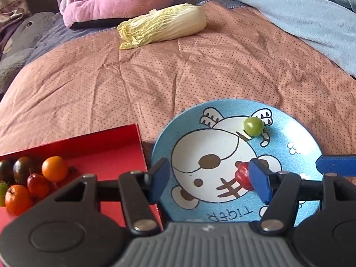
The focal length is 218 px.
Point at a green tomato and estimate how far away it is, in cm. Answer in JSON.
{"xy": [253, 128], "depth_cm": 28.0}
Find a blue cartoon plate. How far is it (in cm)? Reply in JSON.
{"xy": [299, 135], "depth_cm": 27.0}
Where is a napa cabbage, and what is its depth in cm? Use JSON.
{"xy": [162, 26], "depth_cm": 44.8}
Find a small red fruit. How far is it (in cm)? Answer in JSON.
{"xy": [242, 174], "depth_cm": 22.3}
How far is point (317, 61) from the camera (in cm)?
43.1
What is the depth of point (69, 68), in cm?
40.0
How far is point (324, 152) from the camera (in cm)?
26.2
